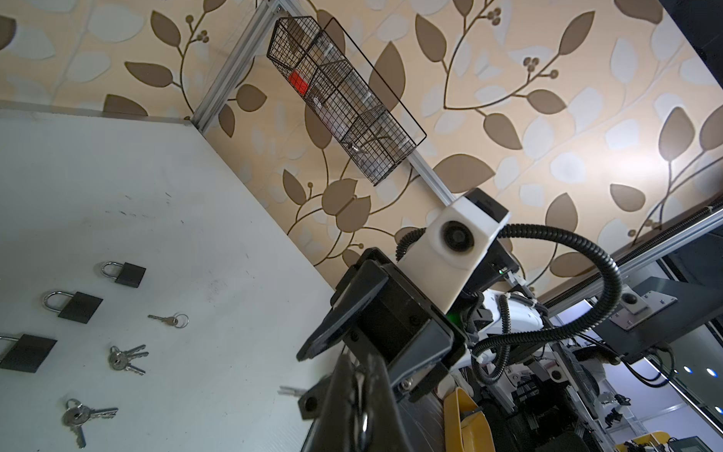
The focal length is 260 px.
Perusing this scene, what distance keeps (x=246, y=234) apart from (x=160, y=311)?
0.845 feet

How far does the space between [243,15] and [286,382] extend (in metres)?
0.793

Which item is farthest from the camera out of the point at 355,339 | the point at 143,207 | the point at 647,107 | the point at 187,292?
the point at 647,107

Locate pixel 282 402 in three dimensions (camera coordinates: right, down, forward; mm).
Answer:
(-140, 292, 456)

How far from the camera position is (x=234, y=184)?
71.2 cm

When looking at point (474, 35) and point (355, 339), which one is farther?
point (474, 35)

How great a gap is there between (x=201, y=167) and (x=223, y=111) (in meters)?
0.225

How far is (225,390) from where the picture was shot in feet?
1.319

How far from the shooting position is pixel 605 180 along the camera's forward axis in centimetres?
59.5

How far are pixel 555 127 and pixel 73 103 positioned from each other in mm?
1021

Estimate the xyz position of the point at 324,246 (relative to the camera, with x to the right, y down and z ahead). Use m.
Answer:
(-0.119, 0.060, 0.816)

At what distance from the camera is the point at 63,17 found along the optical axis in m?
0.410

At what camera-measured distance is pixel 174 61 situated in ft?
1.955

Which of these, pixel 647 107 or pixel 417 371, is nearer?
pixel 417 371

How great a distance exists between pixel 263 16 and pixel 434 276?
0.774 m

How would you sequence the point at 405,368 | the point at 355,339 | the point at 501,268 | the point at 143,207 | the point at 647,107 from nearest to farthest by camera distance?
the point at 405,368 < the point at 355,339 < the point at 501,268 < the point at 143,207 < the point at 647,107

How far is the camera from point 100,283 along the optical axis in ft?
1.203

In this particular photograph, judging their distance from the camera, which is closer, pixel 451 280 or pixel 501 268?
pixel 451 280

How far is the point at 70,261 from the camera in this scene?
0.357m

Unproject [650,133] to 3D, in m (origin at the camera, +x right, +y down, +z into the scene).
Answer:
(0.627, -0.188, 0.553)

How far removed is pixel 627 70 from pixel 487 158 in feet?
1.001

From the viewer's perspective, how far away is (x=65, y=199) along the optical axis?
397mm

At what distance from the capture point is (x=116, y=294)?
0.372 m
